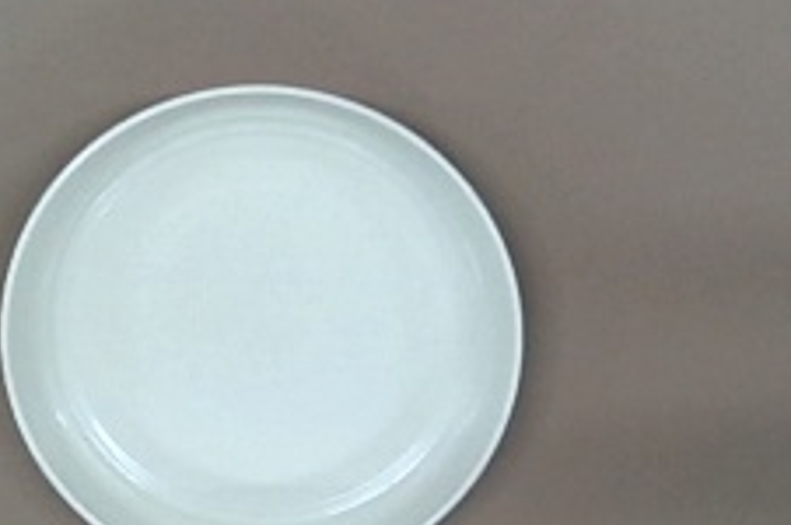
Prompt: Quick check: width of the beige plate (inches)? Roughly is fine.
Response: 8 inches

